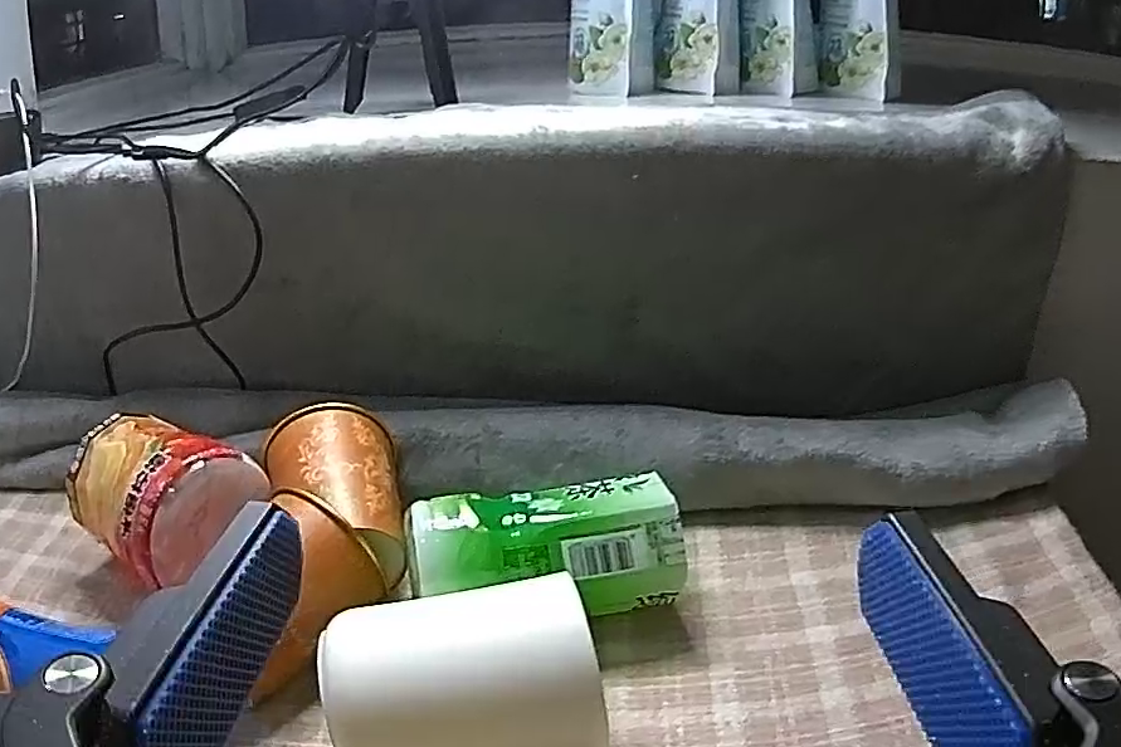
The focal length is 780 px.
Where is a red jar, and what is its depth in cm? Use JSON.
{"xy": [161, 501], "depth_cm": 30.3}
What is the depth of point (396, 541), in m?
0.323
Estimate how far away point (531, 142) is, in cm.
38.7
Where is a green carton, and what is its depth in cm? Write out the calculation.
Pixel: (551, 538)
Edges: (406, 568), (685, 537)
Apparent span = √((685 − 406)² + (568 − 537)²) = 281 px
Actual span ≈ 11.7 cm
Depth = focal length × actual span ÷ apparent span = 780 × 11.7 ÷ 281 = 32.5 cm
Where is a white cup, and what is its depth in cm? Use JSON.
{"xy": [463, 679], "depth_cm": 23.7}
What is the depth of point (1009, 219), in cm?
38.6
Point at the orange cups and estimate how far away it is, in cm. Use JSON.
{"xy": [331, 520], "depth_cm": 31.2}
